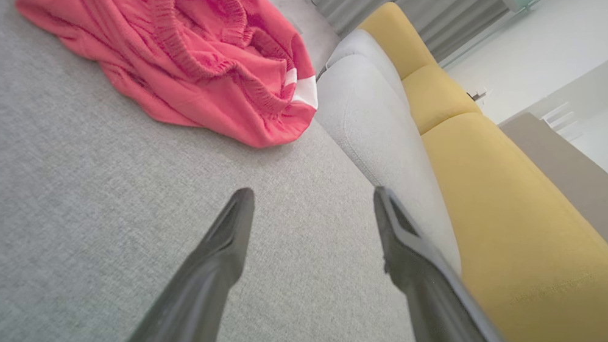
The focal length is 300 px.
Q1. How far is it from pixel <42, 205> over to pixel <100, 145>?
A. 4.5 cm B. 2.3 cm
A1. A

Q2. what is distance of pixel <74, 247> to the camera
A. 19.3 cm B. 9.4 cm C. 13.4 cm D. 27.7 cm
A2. C

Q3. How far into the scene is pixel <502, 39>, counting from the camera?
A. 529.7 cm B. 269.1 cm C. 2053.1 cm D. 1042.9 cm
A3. B

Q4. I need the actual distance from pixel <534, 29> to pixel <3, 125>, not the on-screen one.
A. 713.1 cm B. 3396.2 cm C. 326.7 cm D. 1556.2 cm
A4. C

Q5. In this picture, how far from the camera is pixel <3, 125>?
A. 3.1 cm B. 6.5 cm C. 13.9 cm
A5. C

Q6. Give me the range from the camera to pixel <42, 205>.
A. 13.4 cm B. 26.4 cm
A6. A

